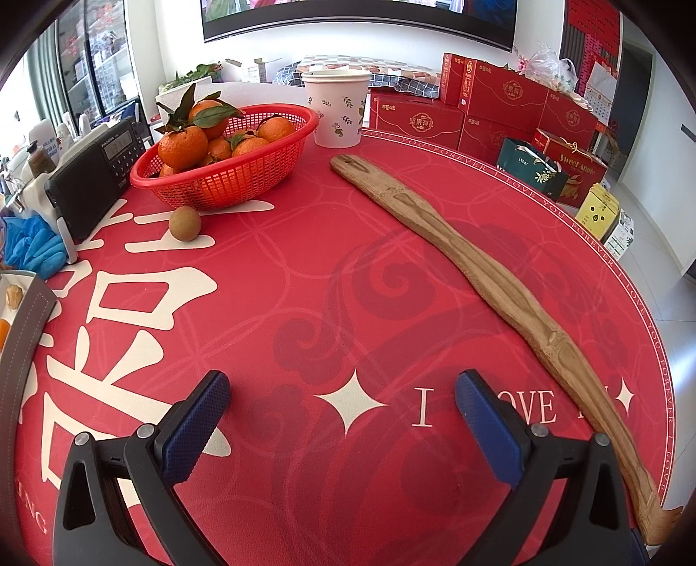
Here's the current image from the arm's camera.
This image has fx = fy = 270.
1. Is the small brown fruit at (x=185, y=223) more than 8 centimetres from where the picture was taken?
Yes
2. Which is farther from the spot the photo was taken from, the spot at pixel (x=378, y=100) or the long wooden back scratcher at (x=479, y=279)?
The spot at pixel (x=378, y=100) is more distant.
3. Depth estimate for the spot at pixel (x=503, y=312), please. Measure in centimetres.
It's 12.8 centimetres away.
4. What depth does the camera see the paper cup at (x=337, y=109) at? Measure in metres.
Roughly 0.213 metres.
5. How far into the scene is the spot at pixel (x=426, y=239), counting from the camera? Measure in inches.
6.5 inches.
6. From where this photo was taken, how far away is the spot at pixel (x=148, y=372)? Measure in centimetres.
Close to 11.4 centimetres.
